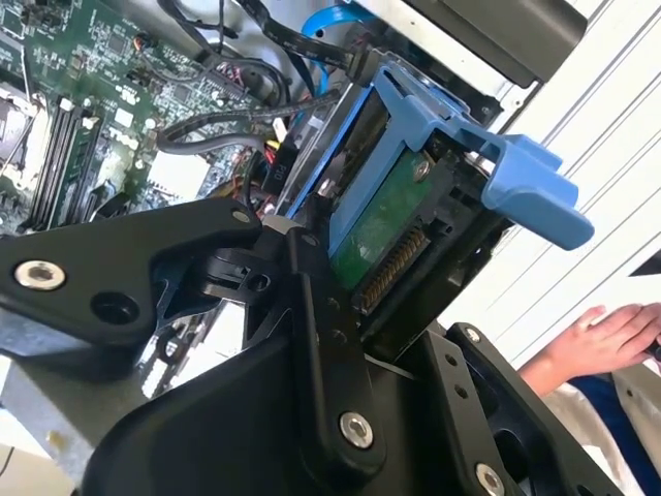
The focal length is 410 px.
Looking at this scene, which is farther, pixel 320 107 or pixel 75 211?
pixel 75 211

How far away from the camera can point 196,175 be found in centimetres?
36.8

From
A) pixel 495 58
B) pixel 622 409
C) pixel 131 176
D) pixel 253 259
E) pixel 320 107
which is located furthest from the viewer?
pixel 622 409

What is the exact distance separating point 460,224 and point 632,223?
40.8 centimetres

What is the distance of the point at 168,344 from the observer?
0.430m

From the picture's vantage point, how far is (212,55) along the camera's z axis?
326mm

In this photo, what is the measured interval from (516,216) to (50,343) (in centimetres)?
8.4

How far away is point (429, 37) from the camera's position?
0.179m

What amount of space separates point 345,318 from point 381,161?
0.167 ft

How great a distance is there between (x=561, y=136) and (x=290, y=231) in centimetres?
34.1

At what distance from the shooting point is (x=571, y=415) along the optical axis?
666 millimetres

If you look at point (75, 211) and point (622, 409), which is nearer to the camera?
point (75, 211)

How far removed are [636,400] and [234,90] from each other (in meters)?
0.809

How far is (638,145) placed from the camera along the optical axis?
359mm

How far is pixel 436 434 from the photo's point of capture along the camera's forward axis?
0.081 m

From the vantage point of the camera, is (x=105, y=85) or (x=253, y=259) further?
(x=105, y=85)

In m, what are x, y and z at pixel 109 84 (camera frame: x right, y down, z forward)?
(-0.183, -0.135, 0.339)

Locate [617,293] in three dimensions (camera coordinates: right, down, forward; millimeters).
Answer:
(390, 65, 548)

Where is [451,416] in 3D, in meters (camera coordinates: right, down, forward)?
(0.024, 0.034, 0.081)

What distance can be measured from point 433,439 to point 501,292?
15.88 inches

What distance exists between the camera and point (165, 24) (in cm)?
32.3

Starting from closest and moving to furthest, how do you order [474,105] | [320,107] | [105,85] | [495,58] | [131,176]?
[495,58] < [474,105] < [320,107] < [105,85] < [131,176]

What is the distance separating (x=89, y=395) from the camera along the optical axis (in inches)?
2.48
